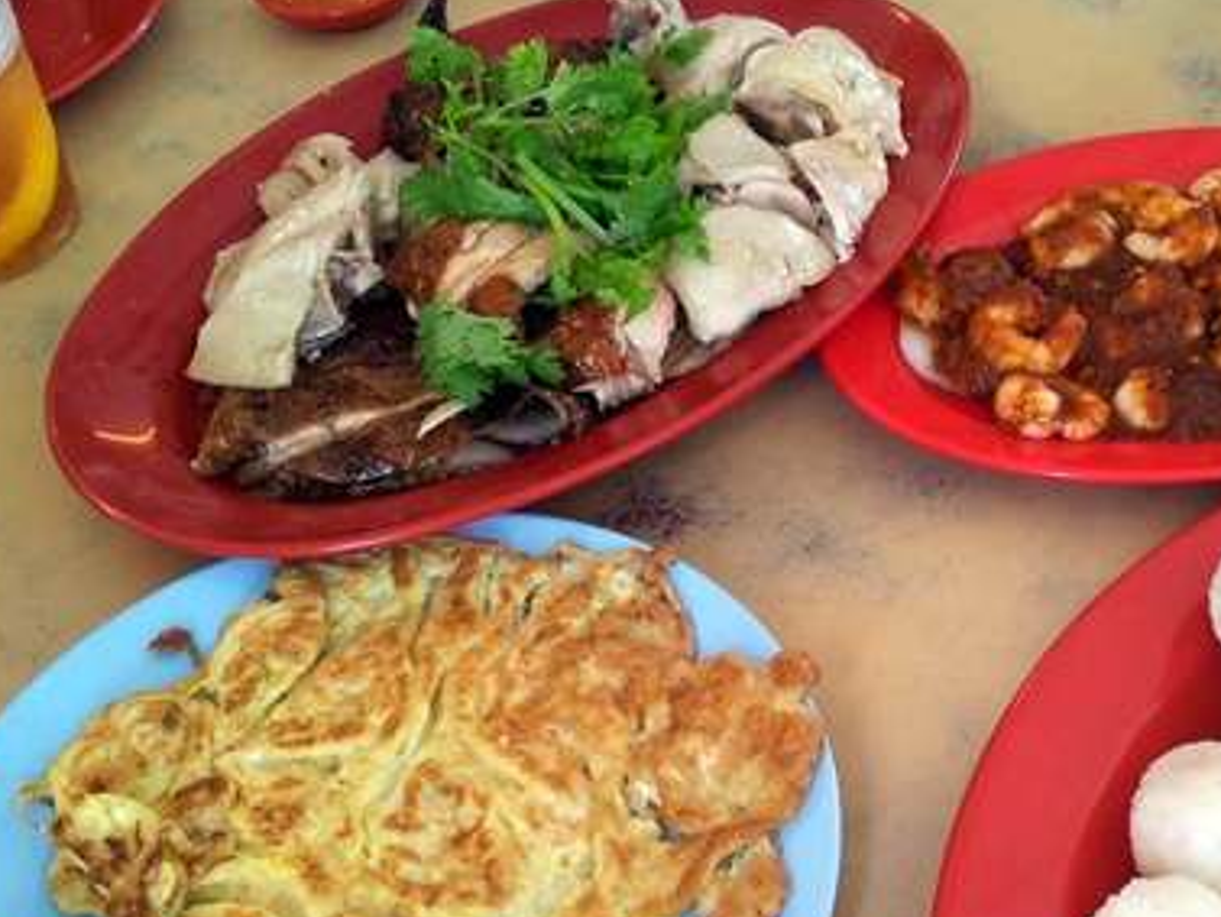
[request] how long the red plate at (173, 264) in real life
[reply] 0.268 metres
